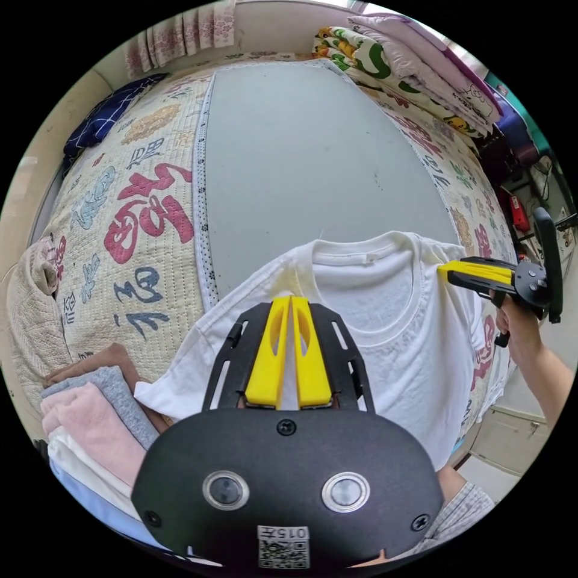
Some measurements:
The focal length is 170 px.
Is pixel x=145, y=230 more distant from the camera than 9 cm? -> Yes
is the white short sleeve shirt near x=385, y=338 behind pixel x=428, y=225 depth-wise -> No
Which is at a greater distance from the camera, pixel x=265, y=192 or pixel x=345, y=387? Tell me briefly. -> Pixel x=265, y=192, by depth.
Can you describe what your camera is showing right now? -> A white T-shirt is laid on a grey surface over a bed with a patterned quilt, with folded cloths at the lower left and a hand-held black and yellow gripper holding the shirt on the right.
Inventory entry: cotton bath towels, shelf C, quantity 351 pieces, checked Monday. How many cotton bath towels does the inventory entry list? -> 351 pieces
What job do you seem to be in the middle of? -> Handling a T-shirt, probably to fold it
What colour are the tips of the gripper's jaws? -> Yellow
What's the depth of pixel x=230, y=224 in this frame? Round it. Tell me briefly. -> Depth: 19 cm.
